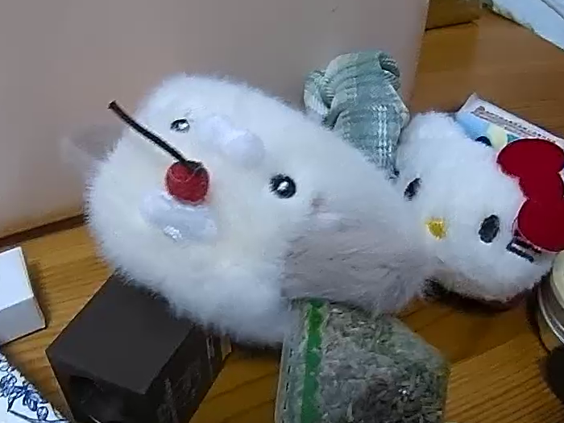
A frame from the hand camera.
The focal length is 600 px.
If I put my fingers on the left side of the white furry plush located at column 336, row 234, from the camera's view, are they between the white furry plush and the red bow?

no

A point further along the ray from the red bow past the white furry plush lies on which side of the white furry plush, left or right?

left

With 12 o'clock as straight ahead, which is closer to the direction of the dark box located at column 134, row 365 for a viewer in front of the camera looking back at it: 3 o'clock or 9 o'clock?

3 o'clock

